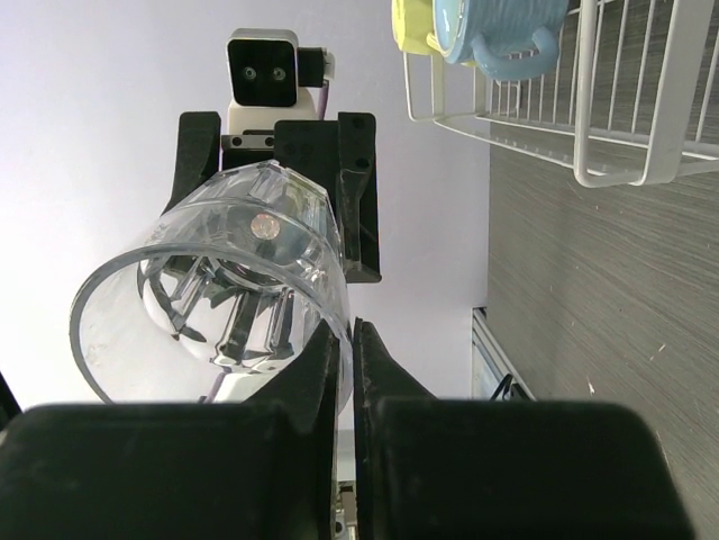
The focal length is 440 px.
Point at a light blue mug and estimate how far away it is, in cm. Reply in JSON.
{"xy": [480, 30], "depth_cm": 33.9}
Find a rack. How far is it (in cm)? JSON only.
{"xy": [528, 115], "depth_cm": 52.5}
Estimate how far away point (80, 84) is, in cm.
65.7
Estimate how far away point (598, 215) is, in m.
0.410
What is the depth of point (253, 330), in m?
0.167
